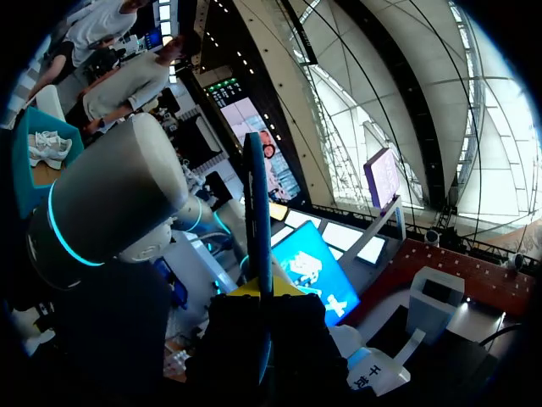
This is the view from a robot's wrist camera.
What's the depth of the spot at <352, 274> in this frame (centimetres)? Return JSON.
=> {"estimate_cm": 248.3}
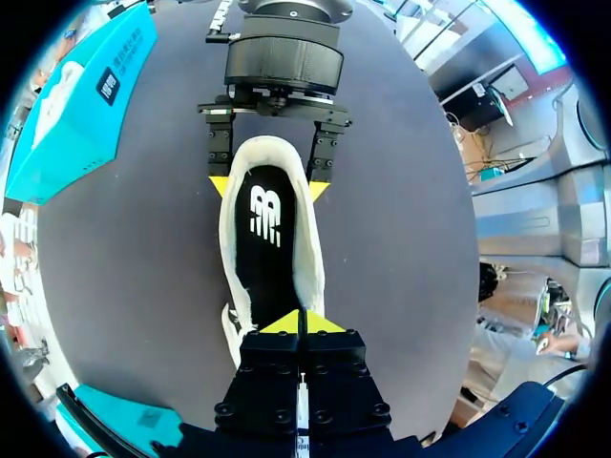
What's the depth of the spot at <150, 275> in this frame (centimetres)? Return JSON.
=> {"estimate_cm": 19.8}
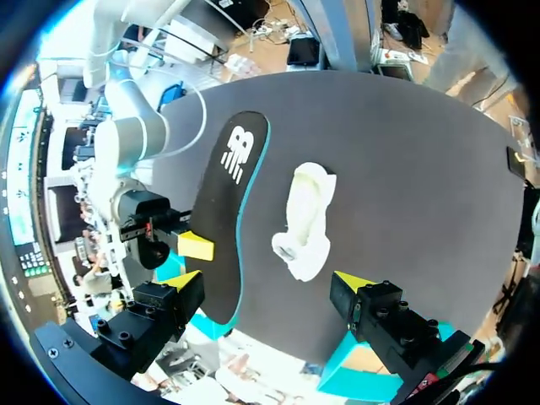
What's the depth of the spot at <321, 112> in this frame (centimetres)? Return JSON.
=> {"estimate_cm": 40.6}
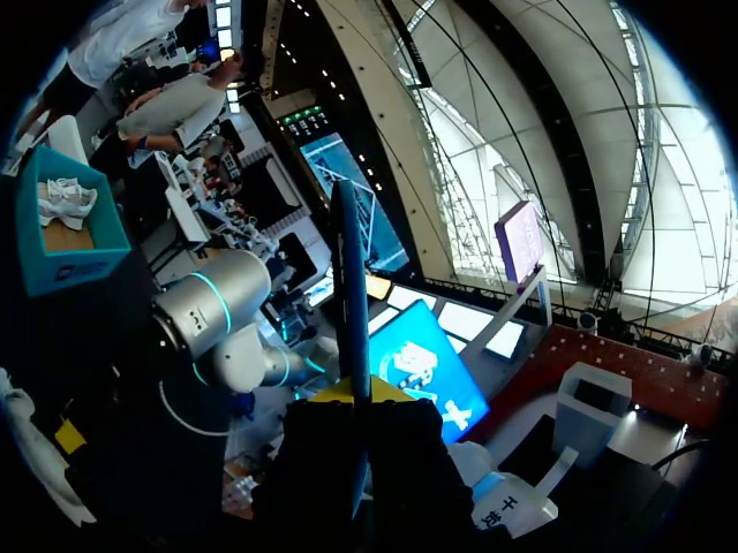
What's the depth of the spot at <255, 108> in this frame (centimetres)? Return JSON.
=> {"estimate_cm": 576.4}
